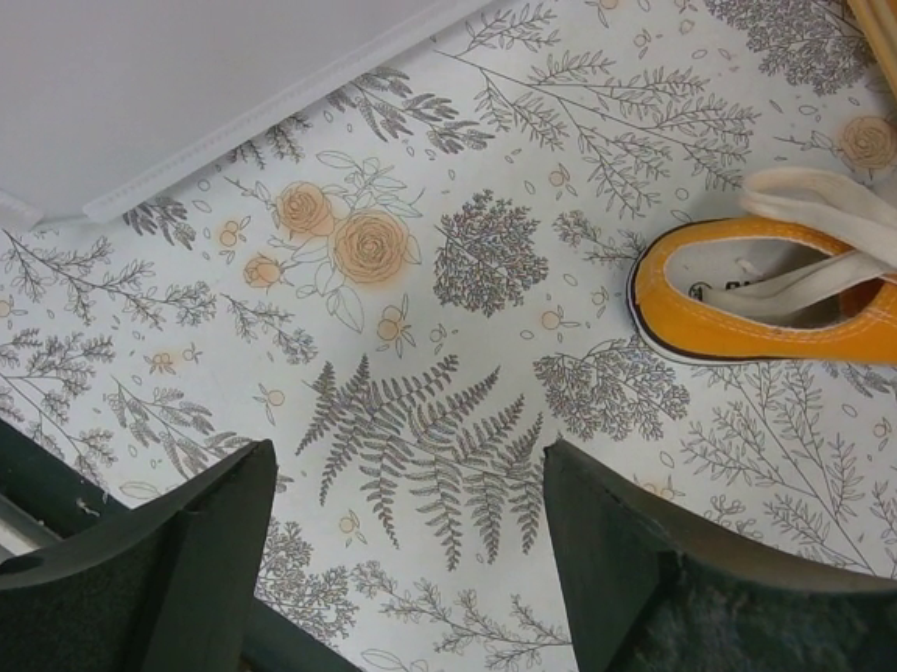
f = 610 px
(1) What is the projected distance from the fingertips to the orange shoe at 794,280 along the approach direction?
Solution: Roughly 11.0 centimetres ahead of the tips.
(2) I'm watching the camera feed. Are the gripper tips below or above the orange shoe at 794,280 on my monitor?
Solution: The gripper tips appear below the orange shoe at 794,280 in the photo.
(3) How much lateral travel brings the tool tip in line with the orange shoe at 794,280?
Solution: Around 15.9 centimetres to the right.
